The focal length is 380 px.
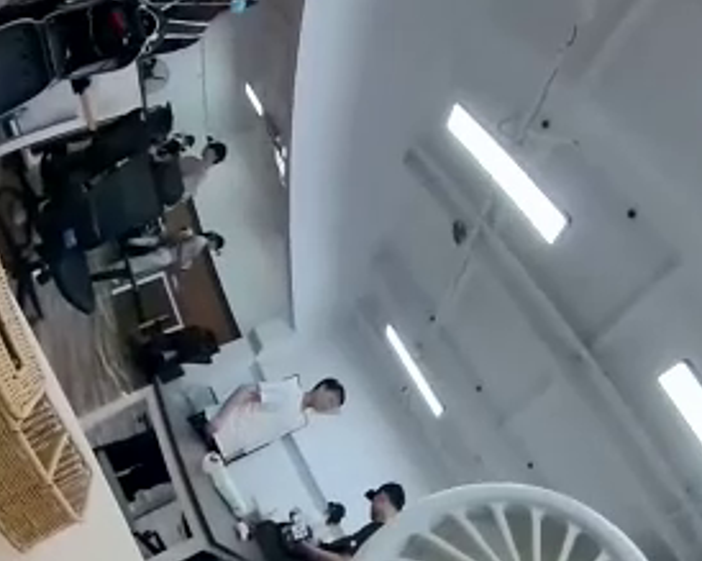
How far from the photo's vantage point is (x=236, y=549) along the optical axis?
1551 millimetres

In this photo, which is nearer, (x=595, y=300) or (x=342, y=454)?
(x=595, y=300)

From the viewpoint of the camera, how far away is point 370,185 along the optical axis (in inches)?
182.31

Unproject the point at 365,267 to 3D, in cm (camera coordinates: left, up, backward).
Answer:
(-19.2, 18.3, -569.8)

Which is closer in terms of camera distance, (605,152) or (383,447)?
(605,152)

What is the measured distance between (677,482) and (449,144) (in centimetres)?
378.4

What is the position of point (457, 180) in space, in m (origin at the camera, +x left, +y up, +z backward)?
(-1.016, 1.041, -3.922)

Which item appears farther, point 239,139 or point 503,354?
point 239,139

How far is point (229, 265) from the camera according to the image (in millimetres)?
5735

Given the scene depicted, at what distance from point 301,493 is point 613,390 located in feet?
12.28

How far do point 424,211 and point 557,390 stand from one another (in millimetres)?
2499

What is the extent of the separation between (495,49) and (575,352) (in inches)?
107.26

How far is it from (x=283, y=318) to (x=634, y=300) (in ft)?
15.30

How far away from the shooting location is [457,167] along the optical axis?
3.88 metres

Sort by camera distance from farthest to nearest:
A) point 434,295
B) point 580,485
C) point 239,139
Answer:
point 239,139, point 434,295, point 580,485

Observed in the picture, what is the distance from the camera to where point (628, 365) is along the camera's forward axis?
2502 mm

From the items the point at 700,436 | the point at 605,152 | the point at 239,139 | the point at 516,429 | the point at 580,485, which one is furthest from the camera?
the point at 239,139

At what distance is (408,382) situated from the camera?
5.21 m

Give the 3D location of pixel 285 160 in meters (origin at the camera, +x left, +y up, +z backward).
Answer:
(0.669, 1.201, -4.148)

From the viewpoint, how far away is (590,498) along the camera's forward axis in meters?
2.82

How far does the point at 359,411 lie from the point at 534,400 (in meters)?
2.47

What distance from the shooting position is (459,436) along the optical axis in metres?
4.53

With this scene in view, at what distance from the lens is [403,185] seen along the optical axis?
4791 millimetres
